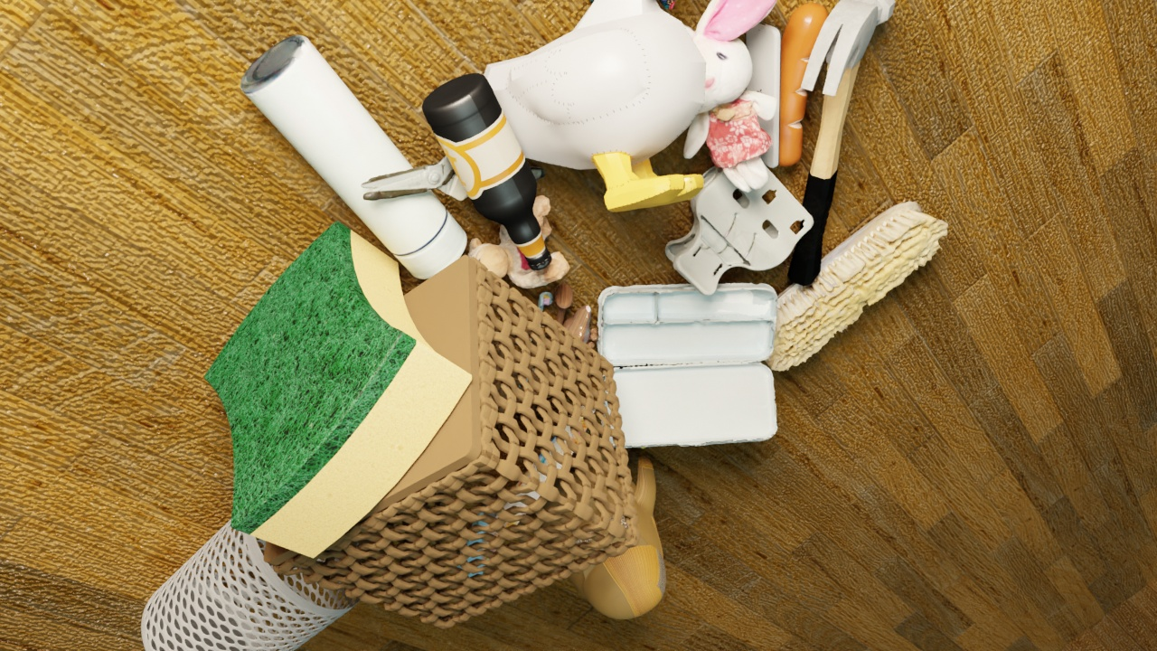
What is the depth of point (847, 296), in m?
0.994
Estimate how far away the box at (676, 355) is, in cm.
94.4
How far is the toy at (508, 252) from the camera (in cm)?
81.7
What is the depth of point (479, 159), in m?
0.689
